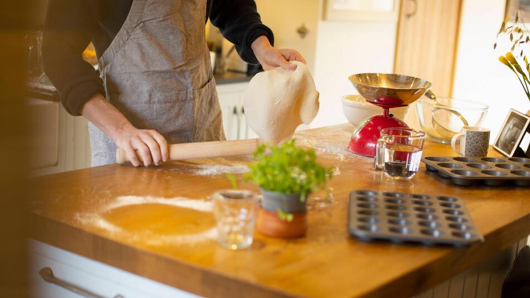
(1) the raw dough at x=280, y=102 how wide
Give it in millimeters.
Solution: 211
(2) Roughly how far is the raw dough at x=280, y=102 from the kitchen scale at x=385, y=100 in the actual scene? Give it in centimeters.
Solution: 35.6
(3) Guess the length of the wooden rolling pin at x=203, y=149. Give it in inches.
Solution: 16.3
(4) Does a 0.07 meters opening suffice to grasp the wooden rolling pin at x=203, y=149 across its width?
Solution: yes
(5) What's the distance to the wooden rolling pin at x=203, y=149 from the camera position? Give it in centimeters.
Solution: 239.7
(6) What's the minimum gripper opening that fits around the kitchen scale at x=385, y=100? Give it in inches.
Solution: 9.3
